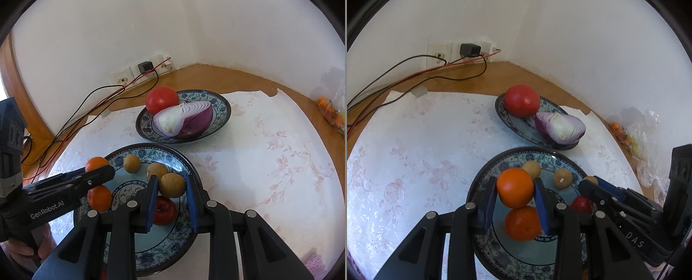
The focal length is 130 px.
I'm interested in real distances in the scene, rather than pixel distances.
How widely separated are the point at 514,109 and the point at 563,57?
423 millimetres

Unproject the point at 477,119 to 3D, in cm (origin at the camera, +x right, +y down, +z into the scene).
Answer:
(-6.0, -4.7, 21.2)

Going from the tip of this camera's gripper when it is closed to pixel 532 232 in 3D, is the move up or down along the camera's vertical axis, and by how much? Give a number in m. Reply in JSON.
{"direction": "down", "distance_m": 0.036}

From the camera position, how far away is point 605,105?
425 millimetres

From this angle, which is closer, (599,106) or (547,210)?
(547,210)

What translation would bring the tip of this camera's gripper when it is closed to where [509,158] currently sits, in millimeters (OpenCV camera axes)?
(-5, -21, 29)

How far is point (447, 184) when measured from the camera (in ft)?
0.42

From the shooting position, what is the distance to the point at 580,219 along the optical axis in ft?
0.22

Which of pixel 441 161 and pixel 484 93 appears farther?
pixel 484 93

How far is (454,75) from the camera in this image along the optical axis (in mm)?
315

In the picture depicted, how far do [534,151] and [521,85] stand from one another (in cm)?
12.3

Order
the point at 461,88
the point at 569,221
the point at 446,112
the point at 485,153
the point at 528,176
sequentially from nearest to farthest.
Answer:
the point at 569,221, the point at 528,176, the point at 485,153, the point at 446,112, the point at 461,88

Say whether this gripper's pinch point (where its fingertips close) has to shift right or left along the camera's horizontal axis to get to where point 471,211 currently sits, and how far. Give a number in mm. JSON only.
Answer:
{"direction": "left", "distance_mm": 25}

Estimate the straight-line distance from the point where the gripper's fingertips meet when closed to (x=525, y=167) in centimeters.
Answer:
2.5

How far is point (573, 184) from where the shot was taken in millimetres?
172

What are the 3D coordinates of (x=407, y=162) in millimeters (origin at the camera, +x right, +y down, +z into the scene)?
(-130, 19, 124)

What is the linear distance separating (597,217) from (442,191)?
141 mm

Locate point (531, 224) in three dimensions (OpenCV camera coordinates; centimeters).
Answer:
(1.4, 6.3, 9.4)

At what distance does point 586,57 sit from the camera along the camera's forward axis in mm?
369

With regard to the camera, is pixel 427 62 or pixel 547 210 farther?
pixel 427 62

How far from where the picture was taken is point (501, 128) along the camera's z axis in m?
0.21

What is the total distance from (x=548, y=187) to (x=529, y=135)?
3.53 inches

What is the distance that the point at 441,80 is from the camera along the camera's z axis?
0.913 ft

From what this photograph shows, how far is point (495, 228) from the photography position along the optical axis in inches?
4.32

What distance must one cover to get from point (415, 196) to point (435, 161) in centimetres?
5.0

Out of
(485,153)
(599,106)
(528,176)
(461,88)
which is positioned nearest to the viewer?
(528,176)

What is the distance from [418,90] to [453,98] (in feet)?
0.31
